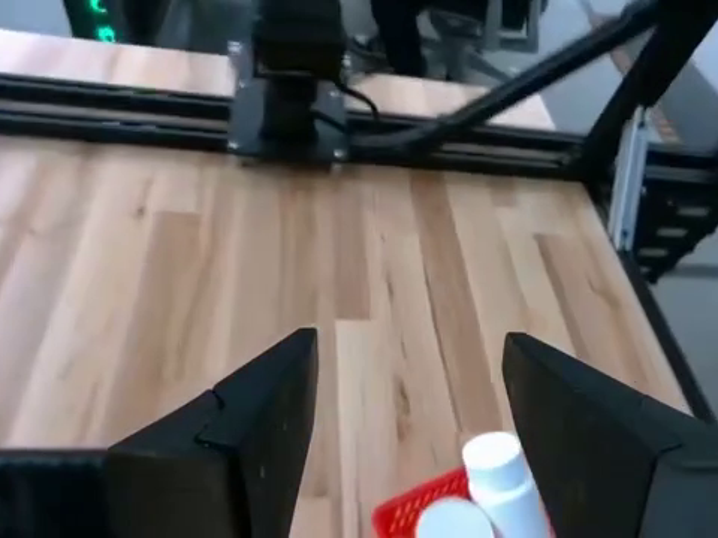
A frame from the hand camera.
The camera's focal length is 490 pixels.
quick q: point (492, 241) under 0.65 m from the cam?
Yep.

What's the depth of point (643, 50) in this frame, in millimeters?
473 mm.

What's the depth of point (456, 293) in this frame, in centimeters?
46 cm.

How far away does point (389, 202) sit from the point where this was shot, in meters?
0.52 m.

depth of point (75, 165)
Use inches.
19 in.

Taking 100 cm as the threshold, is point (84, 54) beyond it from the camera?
Nope.

